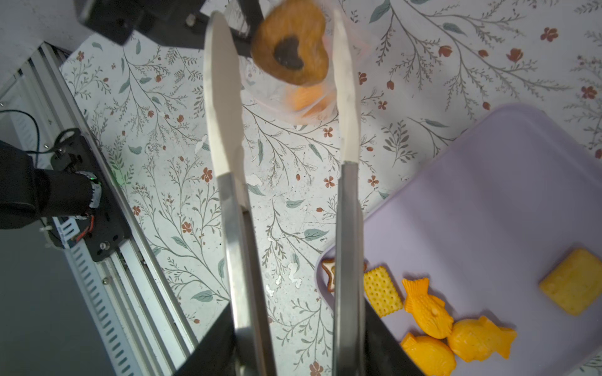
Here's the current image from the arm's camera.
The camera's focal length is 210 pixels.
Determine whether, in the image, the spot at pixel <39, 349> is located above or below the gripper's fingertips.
Below.
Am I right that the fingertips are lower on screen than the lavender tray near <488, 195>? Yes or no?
Yes.
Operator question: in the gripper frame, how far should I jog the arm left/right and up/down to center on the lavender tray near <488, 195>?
Right by 21.4 centimetres and down by 2.9 centimetres.
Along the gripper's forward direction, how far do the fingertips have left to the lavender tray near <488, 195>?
14.7 centimetres.
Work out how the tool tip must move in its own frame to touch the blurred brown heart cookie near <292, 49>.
Left by 0.6 centimetres, up by 10.0 centimetres and forward by 10.0 centimetres.
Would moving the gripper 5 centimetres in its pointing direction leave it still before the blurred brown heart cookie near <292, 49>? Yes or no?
Yes.
